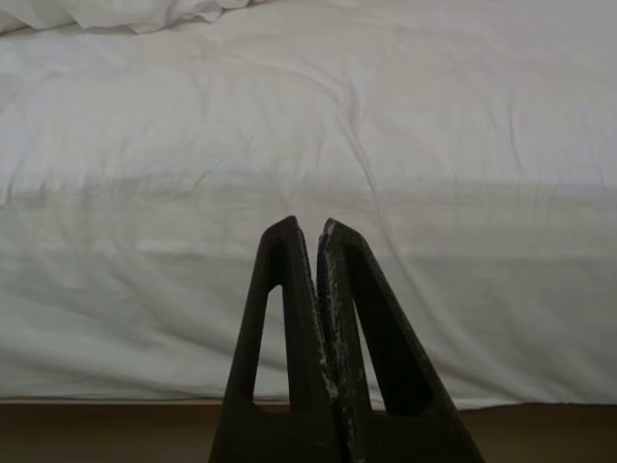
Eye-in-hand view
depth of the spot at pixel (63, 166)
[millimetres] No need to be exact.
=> 456mm
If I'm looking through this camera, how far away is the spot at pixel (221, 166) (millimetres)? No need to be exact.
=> 459mm
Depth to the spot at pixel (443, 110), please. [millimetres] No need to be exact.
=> 502mm
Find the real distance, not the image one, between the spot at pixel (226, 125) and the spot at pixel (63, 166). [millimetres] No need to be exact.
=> 134mm
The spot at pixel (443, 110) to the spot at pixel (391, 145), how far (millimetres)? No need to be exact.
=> 64mm
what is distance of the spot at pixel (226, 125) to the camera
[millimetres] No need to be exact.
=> 476mm
